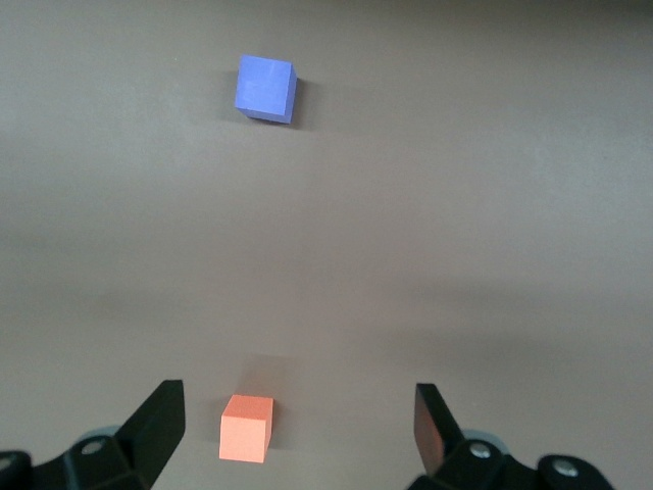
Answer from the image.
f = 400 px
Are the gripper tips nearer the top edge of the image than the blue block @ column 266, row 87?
No.
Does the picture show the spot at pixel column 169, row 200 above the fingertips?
Yes.
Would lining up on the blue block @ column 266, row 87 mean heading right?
No.
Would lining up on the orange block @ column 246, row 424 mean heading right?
No.
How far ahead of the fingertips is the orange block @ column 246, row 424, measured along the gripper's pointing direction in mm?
339 mm.
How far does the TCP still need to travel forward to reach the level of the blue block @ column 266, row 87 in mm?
321 mm.
